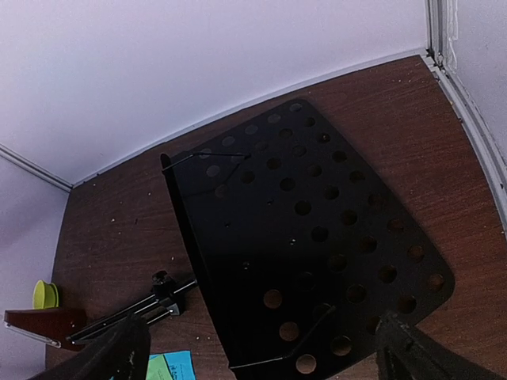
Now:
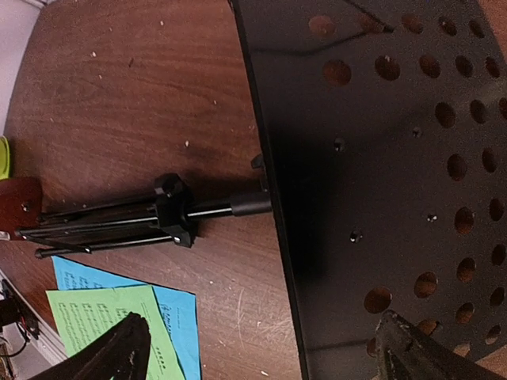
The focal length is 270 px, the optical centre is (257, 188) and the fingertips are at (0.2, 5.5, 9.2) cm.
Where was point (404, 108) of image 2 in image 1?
[259, 192]
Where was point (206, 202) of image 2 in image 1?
[182, 282]
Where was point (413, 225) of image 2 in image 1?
[280, 248]
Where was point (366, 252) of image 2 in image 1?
[255, 271]
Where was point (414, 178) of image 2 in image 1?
[274, 224]
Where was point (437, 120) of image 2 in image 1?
[282, 189]
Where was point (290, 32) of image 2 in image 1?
[199, 180]
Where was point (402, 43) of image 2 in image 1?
[255, 160]
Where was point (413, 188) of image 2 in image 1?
[276, 230]
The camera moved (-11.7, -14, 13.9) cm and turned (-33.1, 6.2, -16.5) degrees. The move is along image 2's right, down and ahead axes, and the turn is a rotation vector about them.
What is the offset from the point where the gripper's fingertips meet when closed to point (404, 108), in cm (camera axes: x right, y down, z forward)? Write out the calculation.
Same point in image 1: (259, 192)
Lens distortion: too large to triangulate
Depth ≈ 17.6 cm
Right of the camera ≈ 11.1 cm
Down from the camera ≈ -6.1 cm
From the fingertips = (right, down, depth) - fingertips = (11.1, -6.1, 17.6) - (0.2, 5.5, 9.2) = (10.9, -11.6, 8.4) cm
Between the fingers? no
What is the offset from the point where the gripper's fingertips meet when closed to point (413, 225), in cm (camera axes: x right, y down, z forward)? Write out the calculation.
Same point in image 1: (280, 248)
Lens distortion: too large to triangulate
Depth ≈ 17.5 cm
Right of the camera ≈ 11.5 cm
Down from the camera ≈ 2.7 cm
From the fingertips = (right, down, depth) - fingertips = (11.5, 2.7, 17.5) - (0.2, 5.5, 9.2) = (11.3, -2.8, 8.3) cm
Between the fingers? no
